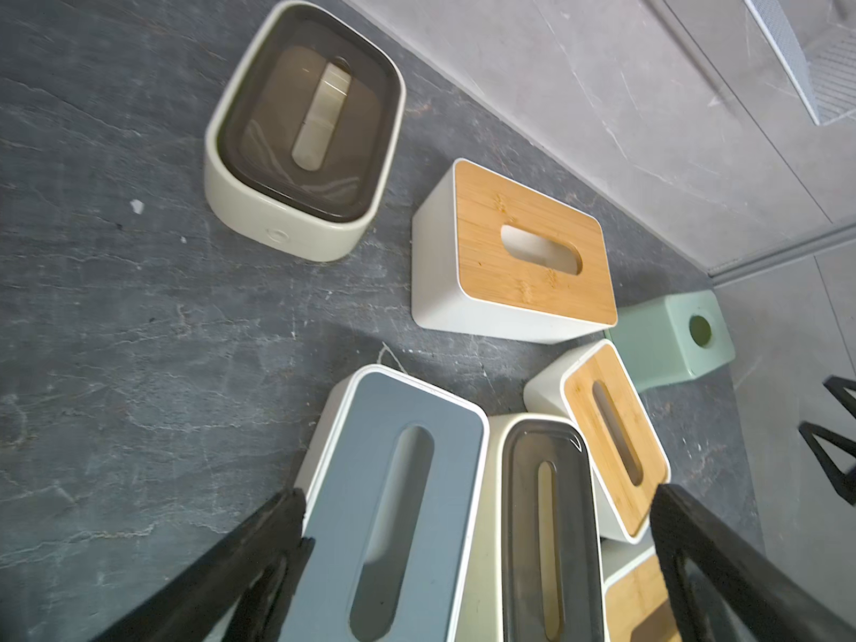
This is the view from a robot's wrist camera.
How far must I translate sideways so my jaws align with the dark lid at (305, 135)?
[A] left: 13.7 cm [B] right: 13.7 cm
A

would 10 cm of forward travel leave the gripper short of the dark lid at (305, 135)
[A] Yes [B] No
A

